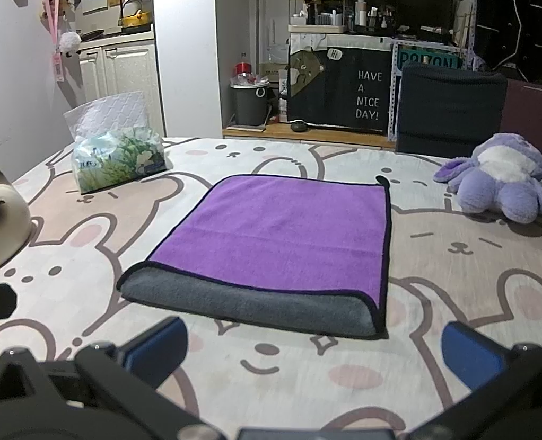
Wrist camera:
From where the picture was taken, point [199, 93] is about 239 cm away.
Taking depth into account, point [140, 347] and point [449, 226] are 52 cm apart.
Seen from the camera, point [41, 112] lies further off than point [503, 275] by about 70 cm.
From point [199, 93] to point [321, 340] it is 227 cm.
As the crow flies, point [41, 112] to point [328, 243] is 113 cm.
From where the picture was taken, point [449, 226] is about 53 cm away.
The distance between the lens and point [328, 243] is 51 cm.
